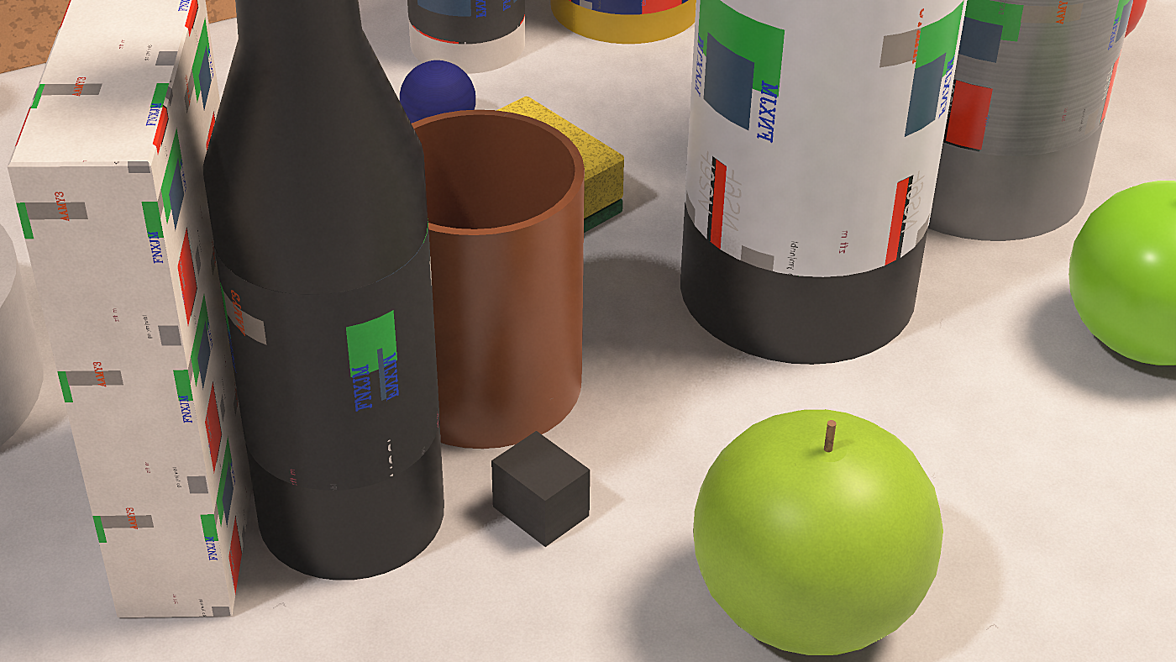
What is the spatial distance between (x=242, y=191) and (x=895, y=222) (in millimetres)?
238

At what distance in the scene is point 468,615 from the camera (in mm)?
544

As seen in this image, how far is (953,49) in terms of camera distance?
57.5 cm

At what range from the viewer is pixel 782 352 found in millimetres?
631

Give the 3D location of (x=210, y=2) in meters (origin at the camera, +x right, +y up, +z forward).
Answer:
(-0.169, 0.147, 0.798)

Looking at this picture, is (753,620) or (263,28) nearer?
(263,28)

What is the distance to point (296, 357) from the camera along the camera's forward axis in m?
0.494

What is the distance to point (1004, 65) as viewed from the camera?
639mm

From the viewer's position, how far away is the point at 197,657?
53.0 centimetres

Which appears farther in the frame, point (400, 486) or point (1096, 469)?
point (1096, 469)

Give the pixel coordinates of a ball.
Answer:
(436, 90)

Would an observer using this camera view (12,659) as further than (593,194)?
No

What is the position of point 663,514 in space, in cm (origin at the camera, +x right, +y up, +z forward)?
(2.4, -5.9, 57.7)

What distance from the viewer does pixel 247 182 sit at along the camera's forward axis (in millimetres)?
464

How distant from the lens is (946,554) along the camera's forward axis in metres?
0.565

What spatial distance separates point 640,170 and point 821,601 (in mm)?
271

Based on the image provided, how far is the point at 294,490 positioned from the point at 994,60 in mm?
295

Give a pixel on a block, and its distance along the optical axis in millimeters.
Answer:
(541, 488), 556 millimeters

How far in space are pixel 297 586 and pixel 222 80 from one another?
0.296 metres
